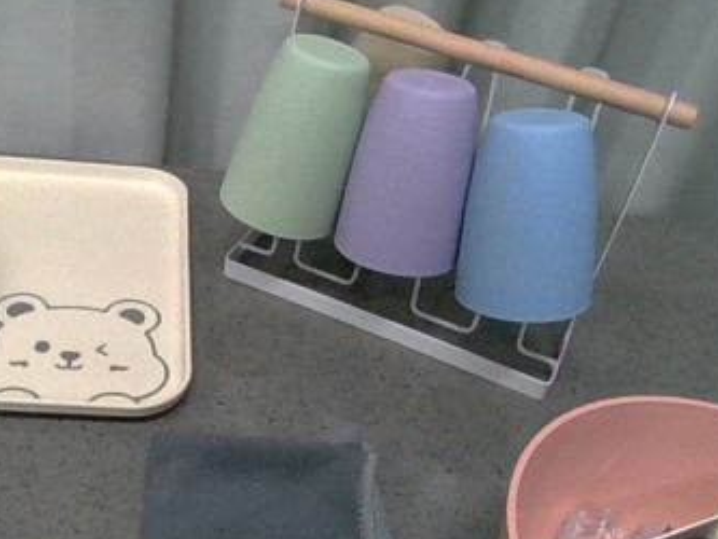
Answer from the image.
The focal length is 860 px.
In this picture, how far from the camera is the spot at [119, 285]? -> 22.2 in
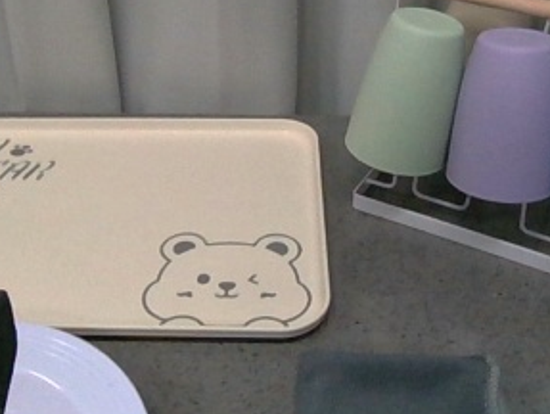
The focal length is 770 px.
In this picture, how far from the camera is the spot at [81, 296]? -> 21.4 in
